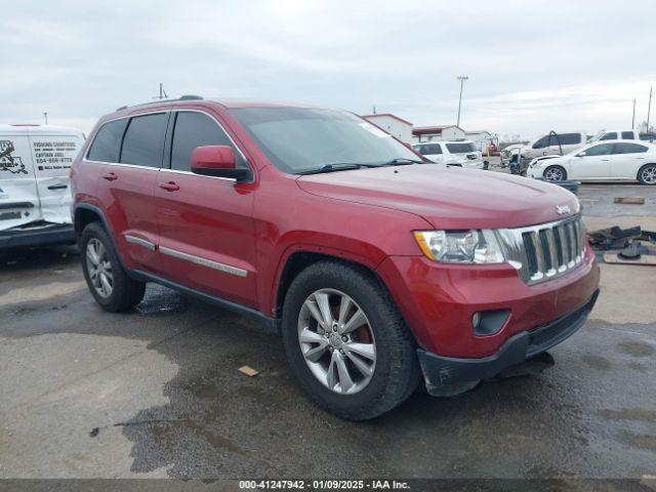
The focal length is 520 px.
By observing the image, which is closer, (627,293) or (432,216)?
(432,216)

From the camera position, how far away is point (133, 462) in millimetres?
2639

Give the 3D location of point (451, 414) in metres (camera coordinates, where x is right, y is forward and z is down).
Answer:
(0.71, 3.03, 0.98)

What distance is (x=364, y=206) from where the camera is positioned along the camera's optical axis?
2.70m

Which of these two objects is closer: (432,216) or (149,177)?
(432,216)

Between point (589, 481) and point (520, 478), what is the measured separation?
0.31 metres

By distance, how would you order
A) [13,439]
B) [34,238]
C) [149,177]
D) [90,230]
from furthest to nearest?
[34,238] > [90,230] > [149,177] > [13,439]

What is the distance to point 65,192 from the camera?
7.15 m

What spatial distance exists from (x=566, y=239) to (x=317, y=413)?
5.69 ft

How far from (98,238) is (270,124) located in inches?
87.1

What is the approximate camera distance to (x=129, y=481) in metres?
2.50

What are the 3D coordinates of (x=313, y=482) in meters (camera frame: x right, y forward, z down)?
(-0.07, 2.47, 1.12)

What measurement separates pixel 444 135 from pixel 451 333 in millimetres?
61163

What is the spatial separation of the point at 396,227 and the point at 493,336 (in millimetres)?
692

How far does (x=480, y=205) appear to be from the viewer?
2.60 m

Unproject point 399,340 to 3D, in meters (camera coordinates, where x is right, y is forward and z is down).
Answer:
(0.35, 2.59, 0.47)

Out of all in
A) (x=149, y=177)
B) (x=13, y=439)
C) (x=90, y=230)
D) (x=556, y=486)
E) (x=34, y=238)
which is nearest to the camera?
(x=556, y=486)

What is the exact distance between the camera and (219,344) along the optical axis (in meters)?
4.12

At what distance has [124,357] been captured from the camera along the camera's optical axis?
394 cm

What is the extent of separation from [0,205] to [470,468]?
6.46m

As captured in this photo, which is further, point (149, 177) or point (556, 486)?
point (149, 177)

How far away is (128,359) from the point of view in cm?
390

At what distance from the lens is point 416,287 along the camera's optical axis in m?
2.47
